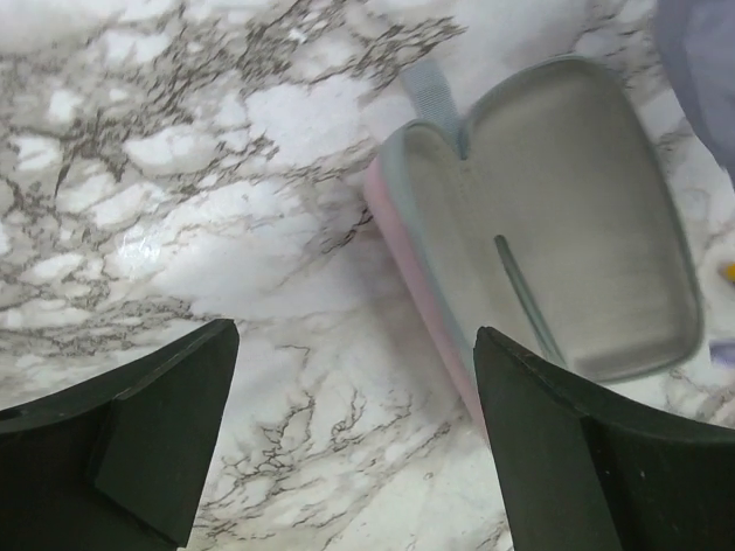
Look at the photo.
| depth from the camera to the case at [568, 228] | 0.266 m |
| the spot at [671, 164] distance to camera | 0.294 m |
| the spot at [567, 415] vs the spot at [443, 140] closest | the spot at [567, 415] |
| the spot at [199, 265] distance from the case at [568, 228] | 0.206 m |
